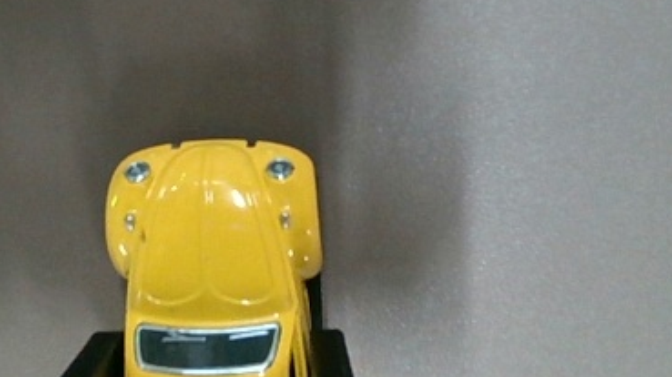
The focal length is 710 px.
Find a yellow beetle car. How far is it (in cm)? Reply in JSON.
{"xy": [212, 221], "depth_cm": 13.7}
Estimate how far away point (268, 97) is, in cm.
16.2
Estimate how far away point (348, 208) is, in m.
0.164
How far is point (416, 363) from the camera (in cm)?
16.8
